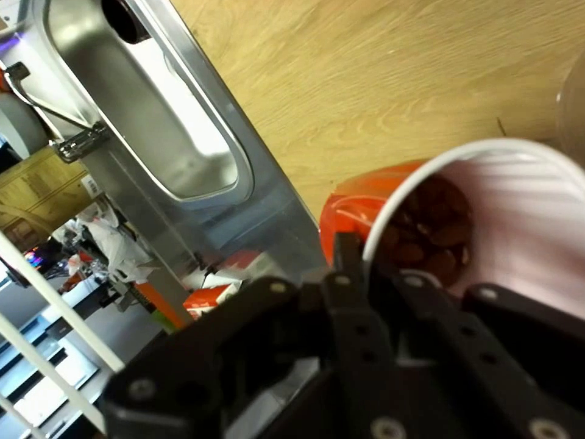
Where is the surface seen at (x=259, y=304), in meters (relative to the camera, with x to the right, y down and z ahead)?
(-0.008, 0.022, 0.113)

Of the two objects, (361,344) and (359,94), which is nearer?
(361,344)

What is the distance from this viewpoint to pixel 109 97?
0.90m

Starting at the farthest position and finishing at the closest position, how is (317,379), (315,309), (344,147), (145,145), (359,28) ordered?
(145,145)
(344,147)
(359,28)
(315,309)
(317,379)

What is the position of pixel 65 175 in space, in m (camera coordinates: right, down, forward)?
(-0.556, -0.108, 1.063)

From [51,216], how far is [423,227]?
1.06 m

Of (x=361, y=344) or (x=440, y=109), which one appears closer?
(x=361, y=344)

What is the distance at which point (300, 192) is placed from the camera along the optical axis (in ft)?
2.00

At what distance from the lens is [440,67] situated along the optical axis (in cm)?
37.2

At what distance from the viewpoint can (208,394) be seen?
8.6 centimetres

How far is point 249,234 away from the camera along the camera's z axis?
2.645 ft

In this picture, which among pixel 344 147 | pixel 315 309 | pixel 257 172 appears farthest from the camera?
pixel 257 172

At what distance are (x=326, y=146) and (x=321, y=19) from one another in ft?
0.48

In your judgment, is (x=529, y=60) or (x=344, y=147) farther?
(x=344, y=147)

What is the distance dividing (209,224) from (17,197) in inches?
18.39

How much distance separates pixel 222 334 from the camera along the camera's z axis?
101 millimetres

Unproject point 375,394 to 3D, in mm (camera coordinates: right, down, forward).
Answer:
(14, 30, 77)

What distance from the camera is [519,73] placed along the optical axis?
0.34 meters

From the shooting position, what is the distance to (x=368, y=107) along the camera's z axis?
445 mm

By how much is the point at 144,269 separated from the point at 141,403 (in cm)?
159.8

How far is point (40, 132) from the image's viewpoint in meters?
1.12

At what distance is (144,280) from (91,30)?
3.335 ft

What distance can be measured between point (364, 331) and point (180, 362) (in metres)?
0.04
